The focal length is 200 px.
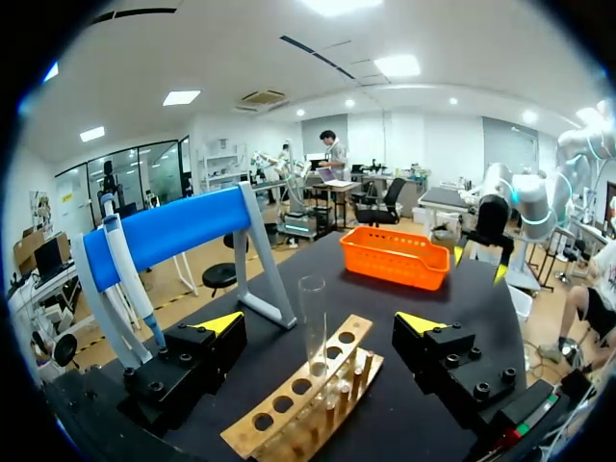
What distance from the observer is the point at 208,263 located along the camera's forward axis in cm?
232.8

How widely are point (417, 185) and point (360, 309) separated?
3.590 metres

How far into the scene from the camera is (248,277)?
197.6cm

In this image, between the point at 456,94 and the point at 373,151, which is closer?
the point at 456,94

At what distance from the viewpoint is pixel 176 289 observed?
1.765m

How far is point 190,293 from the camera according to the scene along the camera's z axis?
5.626 ft

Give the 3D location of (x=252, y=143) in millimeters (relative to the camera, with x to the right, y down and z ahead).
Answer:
(-1747, -2601, 4886)

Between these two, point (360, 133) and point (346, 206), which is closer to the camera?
point (346, 206)

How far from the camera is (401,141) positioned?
4.272m

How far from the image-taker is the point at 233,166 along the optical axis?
455.0 centimetres

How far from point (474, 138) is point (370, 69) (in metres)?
3.110

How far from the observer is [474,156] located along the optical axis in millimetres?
3498

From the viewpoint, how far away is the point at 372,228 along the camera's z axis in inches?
24.51

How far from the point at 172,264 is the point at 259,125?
14.450ft

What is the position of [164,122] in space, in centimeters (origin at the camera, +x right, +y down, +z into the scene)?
(-359.7, -276.1, 316.9)

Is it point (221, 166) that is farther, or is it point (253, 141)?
point (253, 141)

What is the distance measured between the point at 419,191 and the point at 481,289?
11.540 ft

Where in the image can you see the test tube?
[311, 328]
